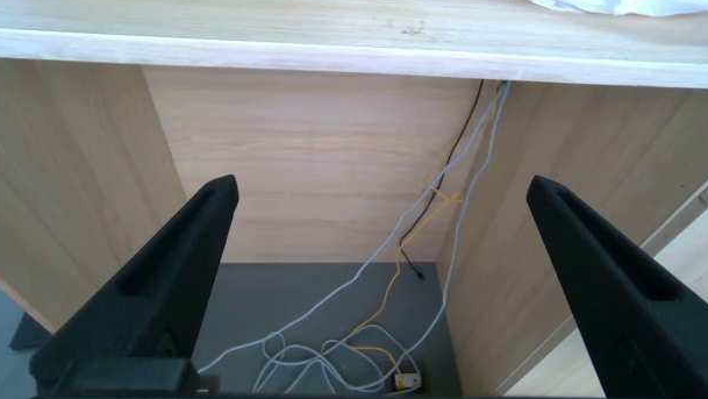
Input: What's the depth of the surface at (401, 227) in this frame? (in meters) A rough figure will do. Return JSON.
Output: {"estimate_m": 1.15}
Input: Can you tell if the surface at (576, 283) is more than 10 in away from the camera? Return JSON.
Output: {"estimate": false}
